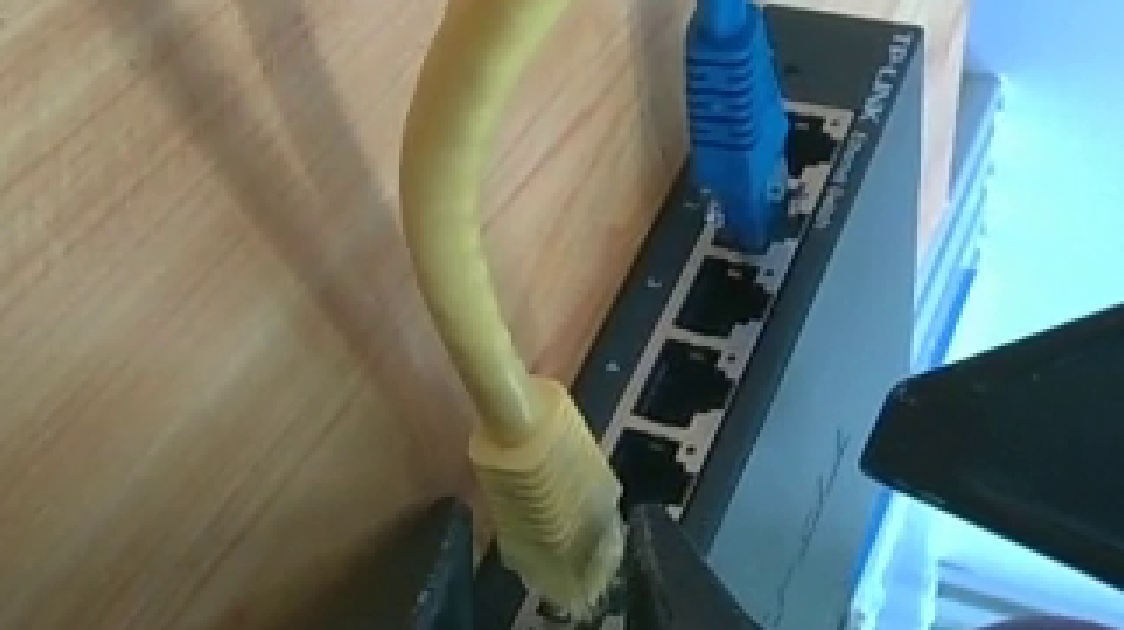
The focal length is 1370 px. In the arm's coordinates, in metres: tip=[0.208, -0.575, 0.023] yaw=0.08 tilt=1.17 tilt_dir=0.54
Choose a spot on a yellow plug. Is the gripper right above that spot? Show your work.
Yellow plug: at (554, 495)
Where the gripper would land: (541, 544)
Offset right in the image ~ -0.006 m
Offset up in the image ~ 0.012 m
Image right, in the arm's axes = (cos(yaw), sin(yaw)) = (cos(0.08), sin(0.08)) = (0.997, 0.080)
Image up, in the arm's axes = (-sin(yaw), cos(yaw)) = (-0.080, 0.997)
Move = offset right * image right + offset up * image up = -0.006 * (0.997, 0.080) + 0.012 * (-0.080, 0.997) = (-0.007, 0.011) m
New position = tip + move = (0.208, -0.575) + (-0.007, 0.011) = (0.201, -0.564) m
Distance to move = sqrt((-0.007)**2 + 0.011**2) = 0.013 m
Lined up (within 0.02 m)? 0.013 < 0.02, so yes
